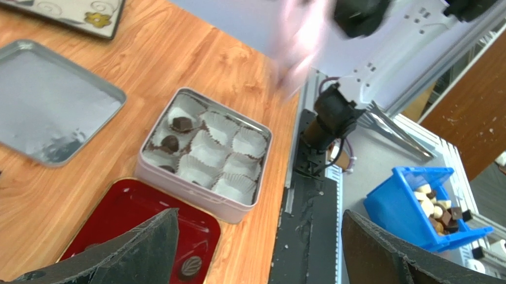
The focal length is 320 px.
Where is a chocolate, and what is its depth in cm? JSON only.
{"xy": [192, 265], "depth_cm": 41.6}
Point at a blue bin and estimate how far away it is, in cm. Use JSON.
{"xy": [392, 204], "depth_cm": 59.7}
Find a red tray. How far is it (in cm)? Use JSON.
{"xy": [133, 202], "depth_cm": 44.3}
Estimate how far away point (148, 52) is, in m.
0.63
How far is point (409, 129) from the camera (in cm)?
95.5
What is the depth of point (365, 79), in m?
0.54
